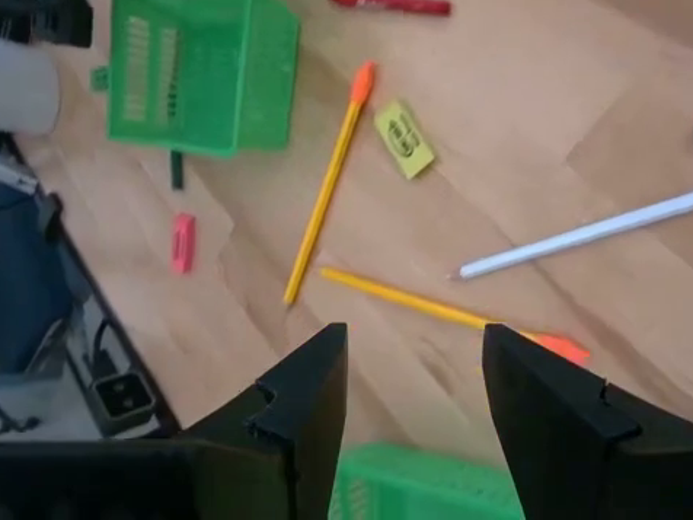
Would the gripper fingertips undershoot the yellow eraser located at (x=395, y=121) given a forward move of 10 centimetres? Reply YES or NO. YES
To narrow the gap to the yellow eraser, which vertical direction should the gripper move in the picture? up
